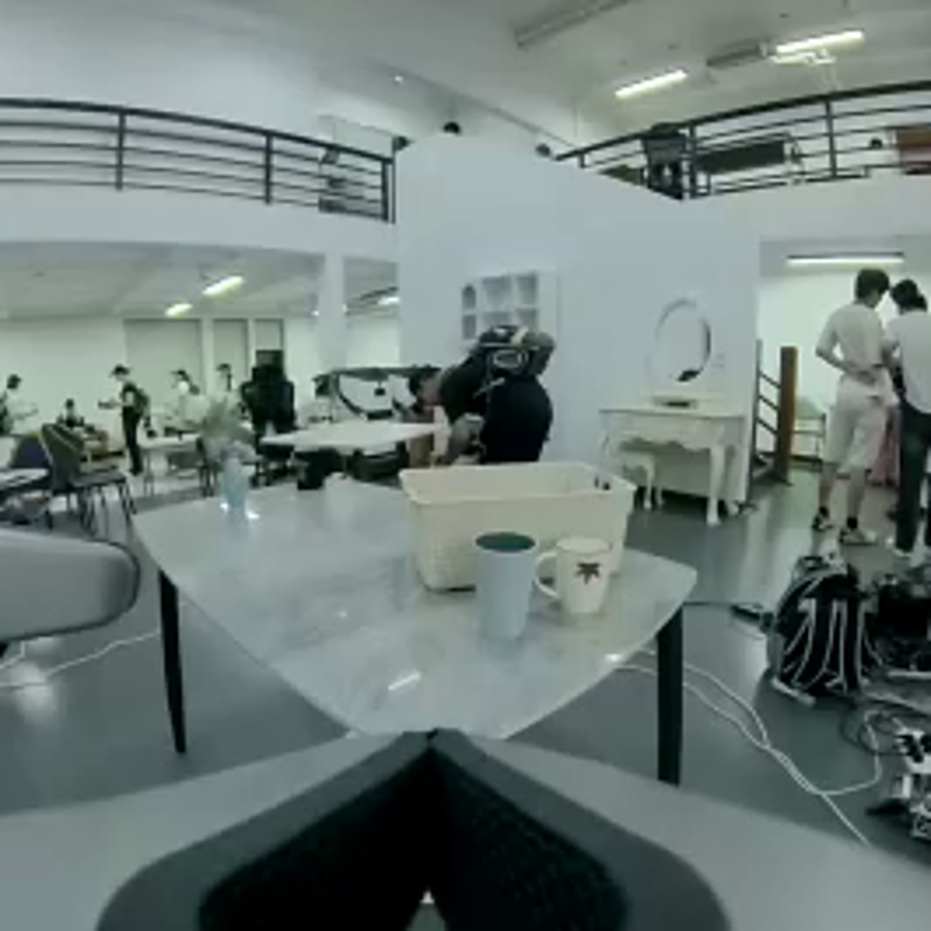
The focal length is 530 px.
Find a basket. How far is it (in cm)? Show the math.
Position in the image: (551, 502)
Opposite edges: (414, 531), (627, 515)
Size in the image = sqrt((627 - 414)^2 + (531 - 515)^2) = 214 px
Physical size ≈ 33.8 cm
Distance = focal length * physical size / size in the image = 530 * 33.8 / 214 = 83.7 cm
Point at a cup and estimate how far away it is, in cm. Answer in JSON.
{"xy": [579, 565], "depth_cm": 68.1}
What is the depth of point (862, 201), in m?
3.43
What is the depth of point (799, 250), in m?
4.05
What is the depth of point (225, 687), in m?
1.84
